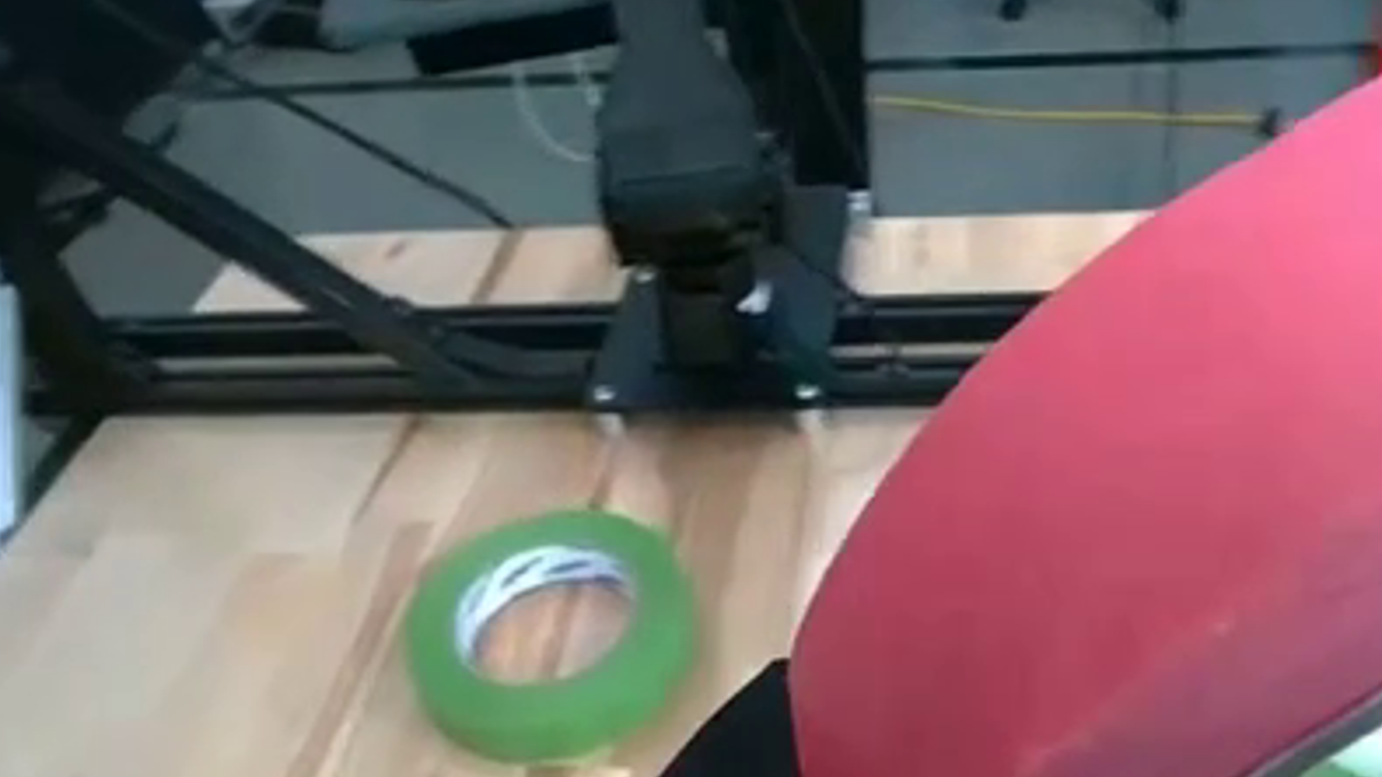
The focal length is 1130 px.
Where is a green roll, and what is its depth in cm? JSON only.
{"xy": [526, 722], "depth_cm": 45.4}
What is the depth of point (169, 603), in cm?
55.1
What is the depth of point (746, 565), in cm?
53.9
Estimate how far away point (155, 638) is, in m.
0.534
